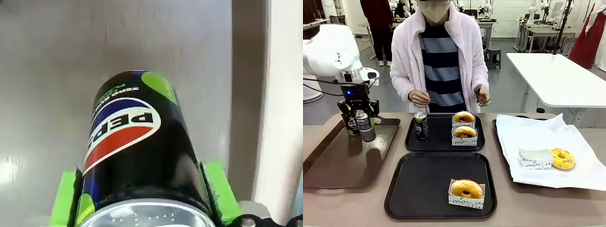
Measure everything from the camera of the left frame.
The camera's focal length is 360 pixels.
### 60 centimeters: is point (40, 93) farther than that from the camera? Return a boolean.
false

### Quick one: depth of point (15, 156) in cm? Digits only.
27.7

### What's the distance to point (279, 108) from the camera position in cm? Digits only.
30.3

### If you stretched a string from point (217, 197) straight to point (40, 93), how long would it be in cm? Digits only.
15.8

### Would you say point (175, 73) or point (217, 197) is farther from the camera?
point (175, 73)

